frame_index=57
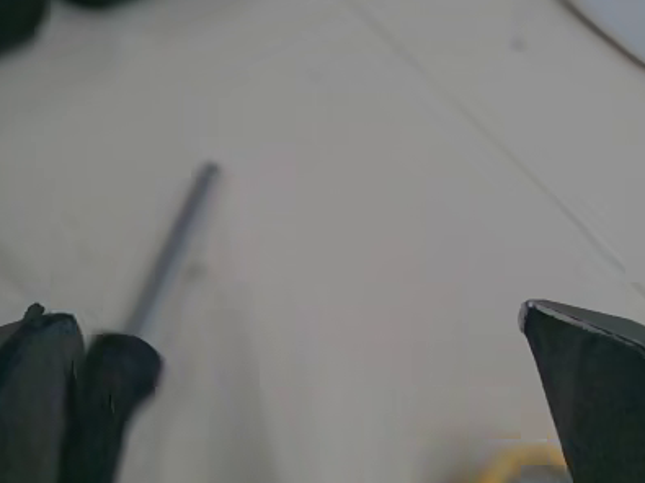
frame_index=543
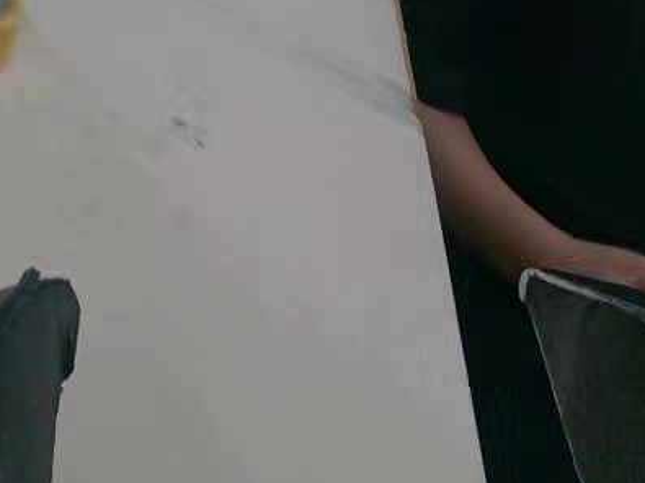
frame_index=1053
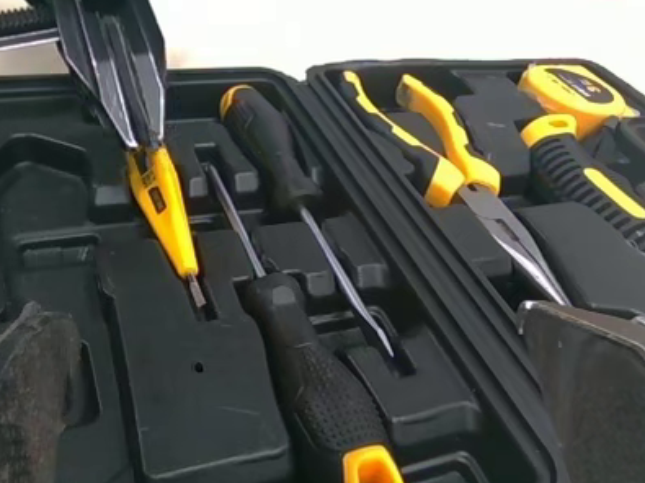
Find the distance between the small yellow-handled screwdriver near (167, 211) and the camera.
22.5 centimetres.
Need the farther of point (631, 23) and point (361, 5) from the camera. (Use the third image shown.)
Point (631, 23).
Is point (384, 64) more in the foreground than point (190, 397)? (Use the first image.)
No.
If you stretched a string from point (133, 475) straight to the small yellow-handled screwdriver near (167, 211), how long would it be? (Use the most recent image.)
9.5 centimetres.
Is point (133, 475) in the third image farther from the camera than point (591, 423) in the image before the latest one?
Yes.
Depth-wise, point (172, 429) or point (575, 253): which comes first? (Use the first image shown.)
Point (172, 429).
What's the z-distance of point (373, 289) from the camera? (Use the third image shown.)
23.0 centimetres.
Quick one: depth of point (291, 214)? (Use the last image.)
25.3 centimetres.
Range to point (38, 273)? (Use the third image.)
21.2 centimetres.
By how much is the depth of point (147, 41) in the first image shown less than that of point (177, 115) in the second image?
6.1 centimetres.
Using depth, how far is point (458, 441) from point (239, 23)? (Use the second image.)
27.7 centimetres.
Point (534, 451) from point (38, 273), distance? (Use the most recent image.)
16.5 centimetres.
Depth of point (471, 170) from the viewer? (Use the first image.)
26.2 centimetres.
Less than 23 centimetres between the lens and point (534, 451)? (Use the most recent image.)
Yes.
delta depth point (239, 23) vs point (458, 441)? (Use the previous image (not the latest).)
15.4 centimetres.
